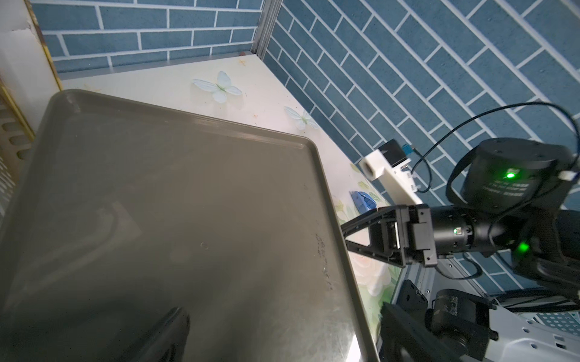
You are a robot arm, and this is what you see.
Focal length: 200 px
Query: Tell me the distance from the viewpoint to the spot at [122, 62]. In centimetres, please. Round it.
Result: Roughly 42cm.
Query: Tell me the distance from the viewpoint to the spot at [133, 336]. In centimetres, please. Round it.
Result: Roughly 10cm.
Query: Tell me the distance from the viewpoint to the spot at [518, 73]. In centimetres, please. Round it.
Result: Roughly 37cm.
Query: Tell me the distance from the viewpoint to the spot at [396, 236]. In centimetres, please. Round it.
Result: Roughly 23cm.
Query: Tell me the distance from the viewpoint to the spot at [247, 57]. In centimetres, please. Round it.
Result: Roughly 60cm.
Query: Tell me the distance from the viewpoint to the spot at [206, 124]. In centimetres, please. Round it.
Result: Roughly 17cm.
